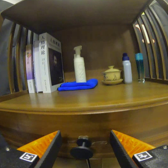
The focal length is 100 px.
Query: farther from camera: the white pump bottle at pixel (79, 65) or the dark round knob at pixel (82, 150)? Answer in a sentence.
Result: The white pump bottle is further.
Query: At what distance from the camera does the lidded ceramic cup at pixel (112, 75) appear? Answer in a sentence.
Result: It's 37.5 cm away.
Query: Is the countertop at pixel (95, 98) more remote from the camera than the folded blue cloth at pixel (78, 85)? Yes or no?
Result: No
